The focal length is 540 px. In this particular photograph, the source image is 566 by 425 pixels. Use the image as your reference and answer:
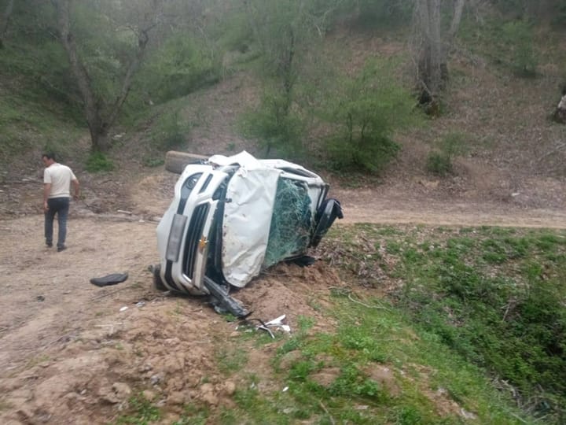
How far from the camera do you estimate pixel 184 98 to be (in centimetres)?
2455

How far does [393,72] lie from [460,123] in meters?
5.35

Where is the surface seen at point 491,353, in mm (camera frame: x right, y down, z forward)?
(3265, 2208, 8492)

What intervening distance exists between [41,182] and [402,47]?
19313mm

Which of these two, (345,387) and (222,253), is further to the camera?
(222,253)

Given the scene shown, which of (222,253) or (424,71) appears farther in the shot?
(424,71)

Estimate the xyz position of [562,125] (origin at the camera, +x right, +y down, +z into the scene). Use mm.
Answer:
(10417, -3238, 20234)

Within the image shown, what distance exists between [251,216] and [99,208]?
23.5 ft

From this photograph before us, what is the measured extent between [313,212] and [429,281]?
3.00 metres

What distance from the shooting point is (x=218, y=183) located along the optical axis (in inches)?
249

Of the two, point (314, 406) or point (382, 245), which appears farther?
point (382, 245)

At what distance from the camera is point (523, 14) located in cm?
2973

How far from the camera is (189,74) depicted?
24422 millimetres

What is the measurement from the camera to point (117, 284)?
23.6ft

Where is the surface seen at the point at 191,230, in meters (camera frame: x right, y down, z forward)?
(-1.02, 0.20, 6.02)

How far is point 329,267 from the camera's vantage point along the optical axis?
332 inches

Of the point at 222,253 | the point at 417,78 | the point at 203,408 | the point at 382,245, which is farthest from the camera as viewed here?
the point at 417,78

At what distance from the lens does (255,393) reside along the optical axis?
15.2ft

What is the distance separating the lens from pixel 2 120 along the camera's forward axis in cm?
1886

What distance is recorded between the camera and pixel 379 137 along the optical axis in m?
16.2

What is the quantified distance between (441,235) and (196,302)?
21.5 ft

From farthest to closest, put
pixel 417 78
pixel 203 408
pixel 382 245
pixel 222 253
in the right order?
pixel 417 78 > pixel 382 245 > pixel 222 253 > pixel 203 408

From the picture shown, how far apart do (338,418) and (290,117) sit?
1242cm
